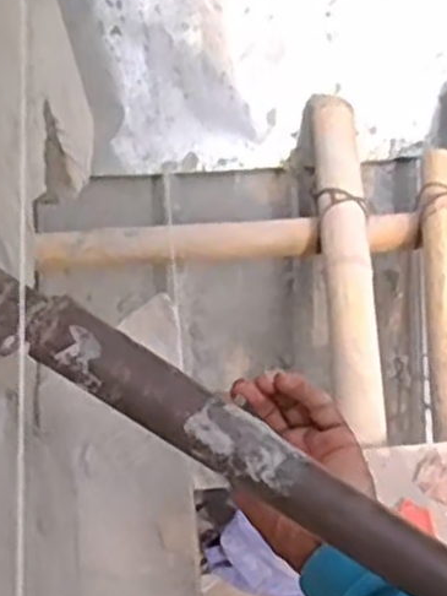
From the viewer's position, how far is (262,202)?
1.828 meters

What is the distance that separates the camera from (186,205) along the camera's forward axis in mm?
1820

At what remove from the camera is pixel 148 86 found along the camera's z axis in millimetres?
1739

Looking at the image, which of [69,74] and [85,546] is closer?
[85,546]

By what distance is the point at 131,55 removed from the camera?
1712 mm

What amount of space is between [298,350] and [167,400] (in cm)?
141.6

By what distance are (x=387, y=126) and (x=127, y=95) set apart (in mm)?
491

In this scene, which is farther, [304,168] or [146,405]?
[304,168]

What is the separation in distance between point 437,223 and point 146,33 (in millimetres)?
606

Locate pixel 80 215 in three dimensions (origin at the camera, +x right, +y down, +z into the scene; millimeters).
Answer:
(-268, -151, 1786)

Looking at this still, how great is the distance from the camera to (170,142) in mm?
1785

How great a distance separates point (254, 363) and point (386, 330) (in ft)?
0.876

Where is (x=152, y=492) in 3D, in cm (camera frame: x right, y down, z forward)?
(-4.9, 13.2, 62.1)

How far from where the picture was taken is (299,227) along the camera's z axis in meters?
1.643

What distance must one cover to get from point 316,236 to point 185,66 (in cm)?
38.8

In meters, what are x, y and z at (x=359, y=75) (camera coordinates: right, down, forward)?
(0.254, -0.407, 1.771)

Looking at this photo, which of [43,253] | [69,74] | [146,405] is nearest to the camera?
[146,405]

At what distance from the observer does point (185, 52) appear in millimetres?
1699

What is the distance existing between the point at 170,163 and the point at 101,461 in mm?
1236

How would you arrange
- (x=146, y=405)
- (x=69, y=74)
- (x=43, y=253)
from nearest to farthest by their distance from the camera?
(x=146, y=405)
(x=69, y=74)
(x=43, y=253)

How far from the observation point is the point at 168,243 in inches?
65.36

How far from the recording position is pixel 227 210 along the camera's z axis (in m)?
1.834

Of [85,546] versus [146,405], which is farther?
[85,546]
